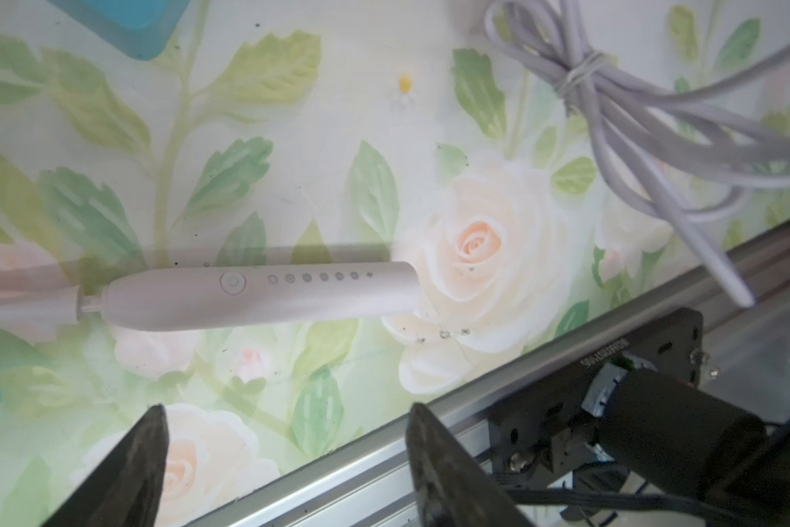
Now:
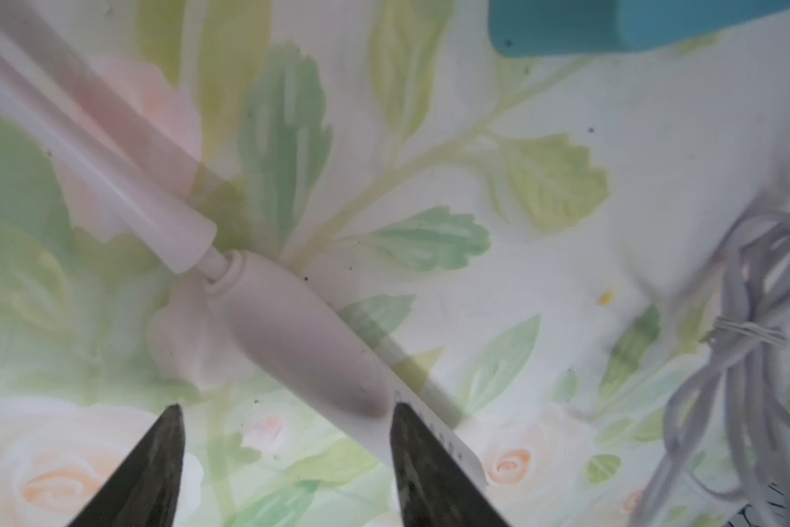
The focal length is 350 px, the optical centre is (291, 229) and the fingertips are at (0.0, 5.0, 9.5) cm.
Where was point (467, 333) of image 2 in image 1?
[320, 197]
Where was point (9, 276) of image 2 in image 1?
[29, 392]
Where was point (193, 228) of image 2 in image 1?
[66, 296]
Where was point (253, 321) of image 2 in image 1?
[137, 310]
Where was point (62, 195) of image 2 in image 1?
[16, 335]
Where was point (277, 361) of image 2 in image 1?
[183, 322]
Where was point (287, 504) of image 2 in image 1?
[320, 395]
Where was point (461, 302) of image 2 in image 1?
[293, 187]
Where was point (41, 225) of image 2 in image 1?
[20, 356]
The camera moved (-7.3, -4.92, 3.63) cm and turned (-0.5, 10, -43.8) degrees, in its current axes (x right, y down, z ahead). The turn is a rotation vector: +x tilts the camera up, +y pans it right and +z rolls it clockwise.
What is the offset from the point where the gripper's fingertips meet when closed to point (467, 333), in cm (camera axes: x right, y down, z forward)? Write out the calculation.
In image 1: (320, 197)
Lens distortion: small
Without the rotation = (320, 197) rotated by (0.5, -10, 43.8) degrees = (280, 201)
Parallax in x = 280 - 467 = -187 px
Pixels from centre = 280 - 291 = -11 px
Depth = (focal length × move right - pixels from centre × move ahead) / parallax = (350 × (-7.3) - (-11) × 3.63) / (-187) = (-2555 - (-39.93)) / (-187) = -2515.07 / (-187) = 13.4 cm
Right of the camera ≈ 6.7 cm
Down from the camera ≈ 3.7 cm
From the fingertips = (right, down, depth) - fingertips = (6.7, 3.7, 13.4) - (0.0, 5.0, 9.5) = (6.7, -1.3, 3.9) cm
Between the fingers? no
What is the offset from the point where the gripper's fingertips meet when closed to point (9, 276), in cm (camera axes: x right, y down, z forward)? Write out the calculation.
In image 1: (29, 392)
Lens distortion: small
Without the rotation = (29, 392) rotated by (0.5, -10, 43.8) degrees = (-128, 125)
Parallax in y = 125 - 276 = -151 px
Pixels from centre = 125 - 229 = -104 px
Depth = (focal length × move down - pixels from centre × move ahead) / parallax = (350 × (-4.92) - (-104) × 3.63) / (-151) = (-1722 - (-377.52)) / (-151) = -1344.48 / (-151) = 8.9 cm
Right of the camera = (x - centre x) × depth / focal length = (9 - 291) × 8.9 / 350 = -7.2 cm
Down from the camera = (y - centre y) × depth / focal length = (276 - 229) × 8.9 / 350 = 1.2 cm
From the fingertips = (right, down, depth) - fingertips = (-7.2, 1.2, 8.9) - (0.0, 5.0, 9.5) = (-7.2, -3.8, -0.6) cm
Between the fingers? no
